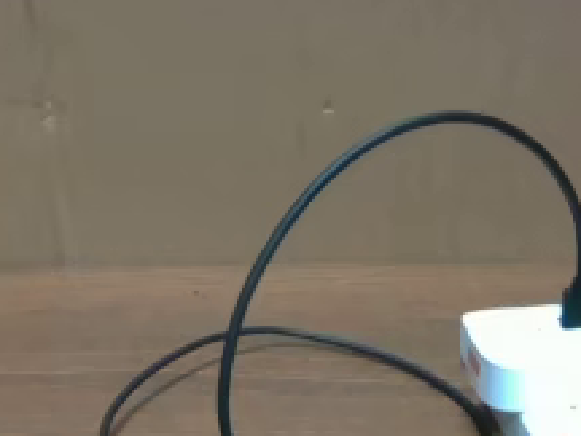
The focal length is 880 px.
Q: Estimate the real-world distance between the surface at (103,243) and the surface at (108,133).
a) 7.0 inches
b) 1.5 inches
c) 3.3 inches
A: c
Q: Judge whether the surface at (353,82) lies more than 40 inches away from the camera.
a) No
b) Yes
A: a
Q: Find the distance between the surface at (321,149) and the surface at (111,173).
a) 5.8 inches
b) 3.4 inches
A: a
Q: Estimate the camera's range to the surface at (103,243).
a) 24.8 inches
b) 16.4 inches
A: a
